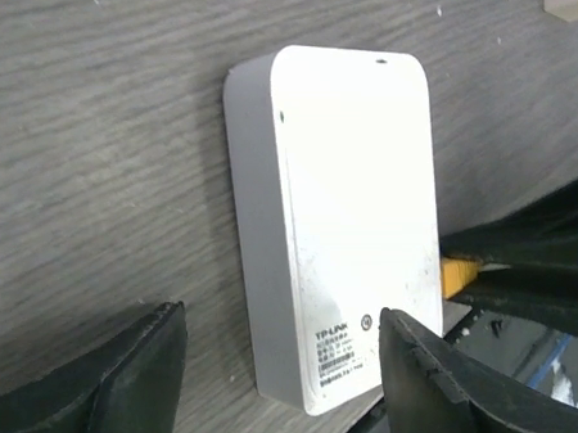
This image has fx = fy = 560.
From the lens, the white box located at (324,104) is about 15.3 centimetres away.
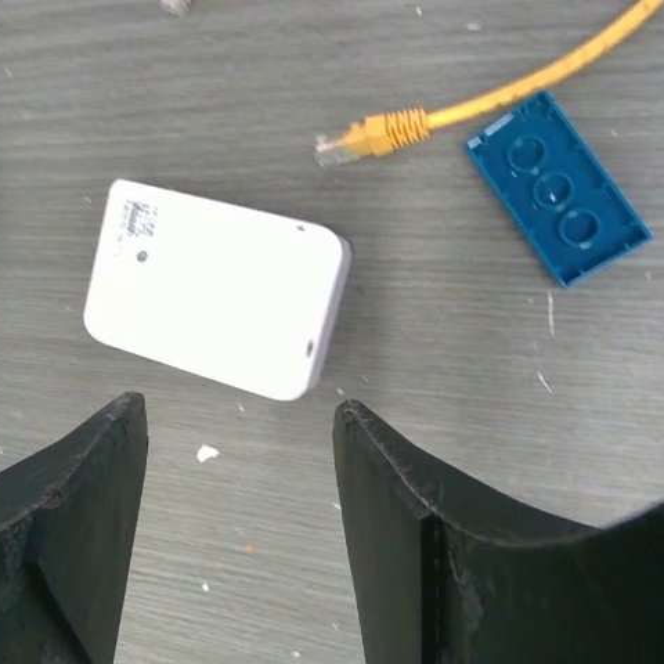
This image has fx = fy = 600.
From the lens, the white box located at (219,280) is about 23.9 centimetres away.
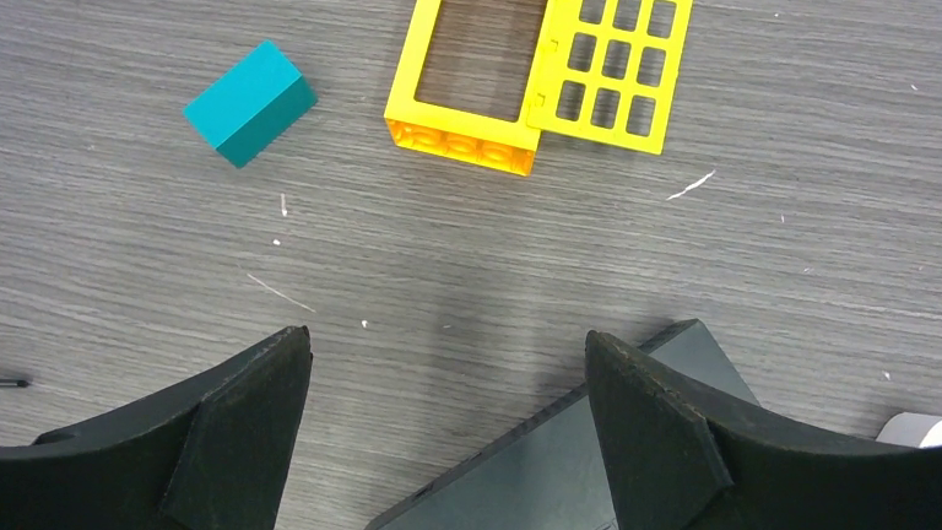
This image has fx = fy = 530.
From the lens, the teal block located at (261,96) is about 22.6 centimetres away.
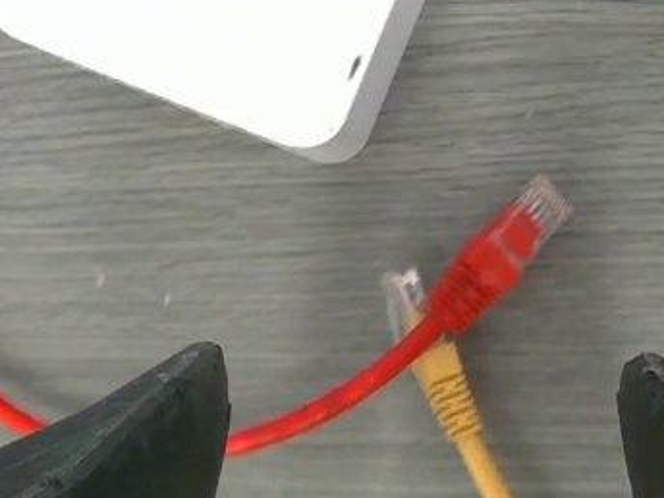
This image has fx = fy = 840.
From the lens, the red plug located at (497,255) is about 19.7 centimetres away.
